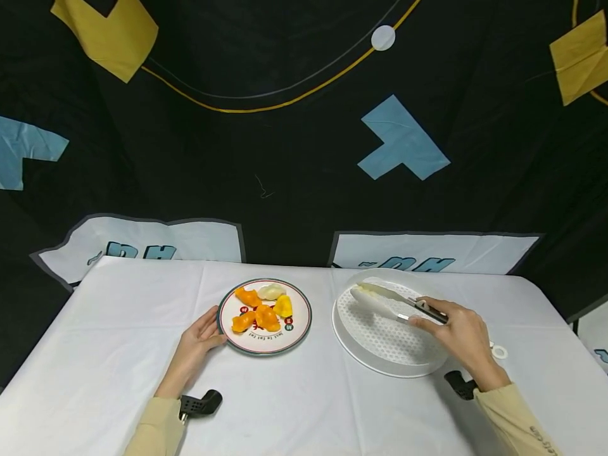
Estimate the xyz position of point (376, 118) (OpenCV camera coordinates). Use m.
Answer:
(0.102, -0.173, 0.439)

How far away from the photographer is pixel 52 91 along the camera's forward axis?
427mm

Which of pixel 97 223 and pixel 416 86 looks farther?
pixel 97 223

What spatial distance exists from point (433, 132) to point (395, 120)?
6.6 cm

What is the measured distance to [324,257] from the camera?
0.681 m

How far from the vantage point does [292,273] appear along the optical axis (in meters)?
0.696

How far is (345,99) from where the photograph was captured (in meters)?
0.418

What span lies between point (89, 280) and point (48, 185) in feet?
0.818

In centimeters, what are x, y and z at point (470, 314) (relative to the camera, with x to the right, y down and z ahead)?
(24.1, 14.0, 45.9)

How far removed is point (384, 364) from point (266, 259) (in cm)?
32.9

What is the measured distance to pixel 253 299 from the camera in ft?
1.971

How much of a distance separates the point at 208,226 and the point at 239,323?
8.58 inches

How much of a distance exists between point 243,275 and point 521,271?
2.080 ft

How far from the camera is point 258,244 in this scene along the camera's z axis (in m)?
0.657

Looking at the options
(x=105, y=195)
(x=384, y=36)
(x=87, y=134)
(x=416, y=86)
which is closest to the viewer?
(x=384, y=36)

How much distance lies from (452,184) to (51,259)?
0.732 m

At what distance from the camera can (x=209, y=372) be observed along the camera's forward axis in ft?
1.631

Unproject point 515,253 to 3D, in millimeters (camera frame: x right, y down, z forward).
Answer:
(455, 63, 688)

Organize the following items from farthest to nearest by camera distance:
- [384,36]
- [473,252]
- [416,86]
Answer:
[473,252], [416,86], [384,36]

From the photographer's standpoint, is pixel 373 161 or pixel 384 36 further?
pixel 373 161

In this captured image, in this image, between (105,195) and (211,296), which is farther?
(211,296)

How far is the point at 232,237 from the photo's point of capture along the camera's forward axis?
0.642m

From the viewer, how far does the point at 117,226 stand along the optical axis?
1.990 ft
